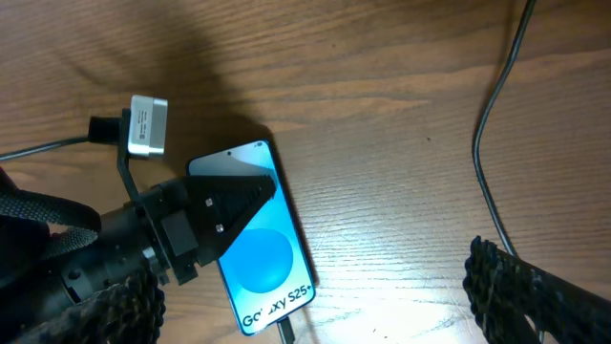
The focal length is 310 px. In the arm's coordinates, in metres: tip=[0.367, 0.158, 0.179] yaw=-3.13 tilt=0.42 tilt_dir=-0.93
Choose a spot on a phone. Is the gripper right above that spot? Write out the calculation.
Phone: pixel (263, 267)
Where the gripper would land: (357, 191)
Gap right in the picture: about -0.077 m
Gap up in the picture: about -0.066 m
Picture right, in the arm's axes = (cos(yaw), sin(yaw)) = (cos(-3.13), sin(-3.13)) = (-1.000, -0.012)
Picture up, in the arm's axes = (-sin(yaw), cos(yaw)) = (0.012, -1.000)
Move = gap right * picture right + gap up * picture up = -0.077 * (-1.000, -0.012) + (-0.066) * (0.012, -1.000) = (0.076, 0.067) m
Target = tip + move = (0.367, 0.158) + (0.076, 0.067) = (0.443, 0.225) m
Distance to move = sqrt(0.076^2 + 0.067^2) = 0.101 m
Lined up (within 0.02 m)? 0.101 >= 0.02, so no
